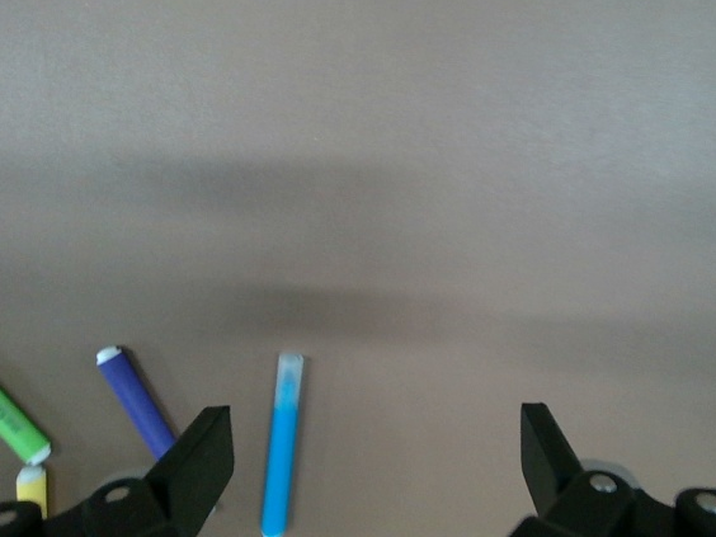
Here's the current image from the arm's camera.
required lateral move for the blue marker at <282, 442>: left
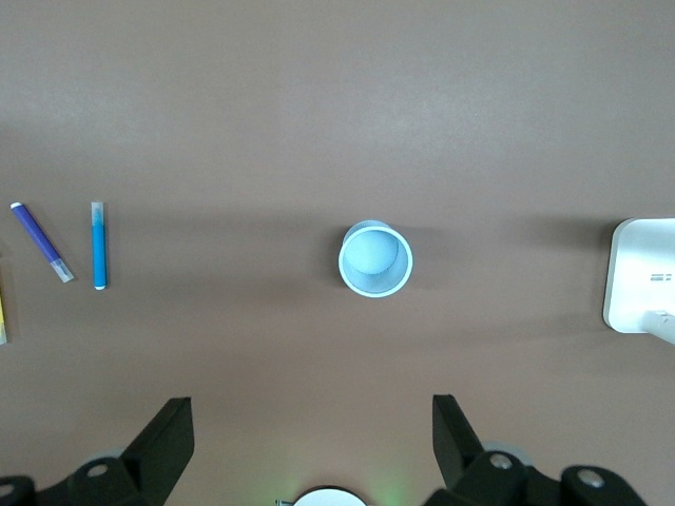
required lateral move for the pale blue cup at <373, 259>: right
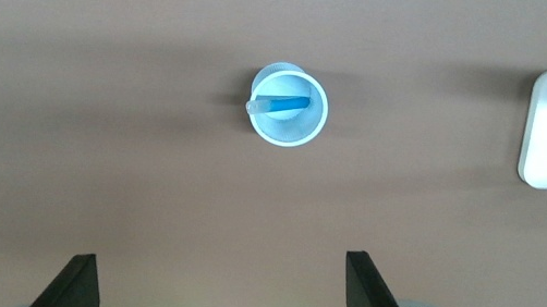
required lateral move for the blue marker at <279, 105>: right
